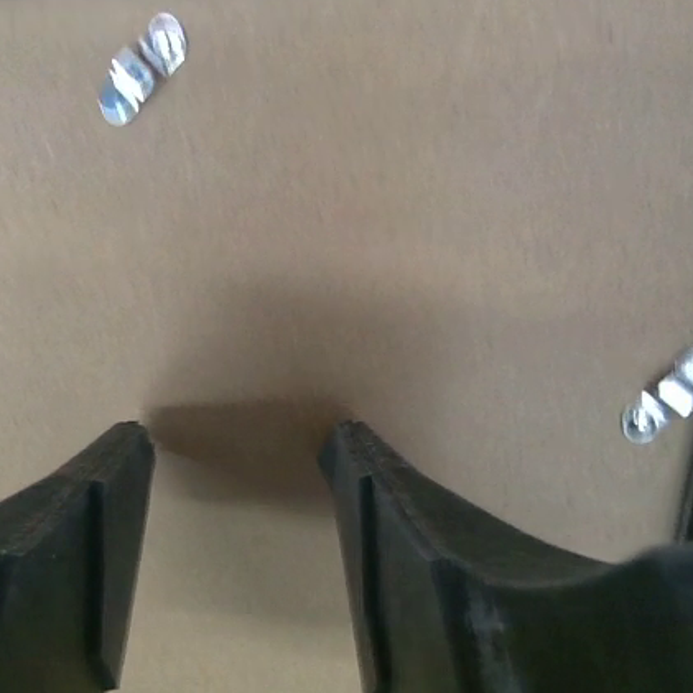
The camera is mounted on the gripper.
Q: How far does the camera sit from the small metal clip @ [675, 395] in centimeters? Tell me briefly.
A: The distance between the lens and the small metal clip @ [675, 395] is 14.9 cm.
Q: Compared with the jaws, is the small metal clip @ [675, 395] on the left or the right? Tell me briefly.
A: For alignment with the small metal clip @ [675, 395], the direction of travel is right.
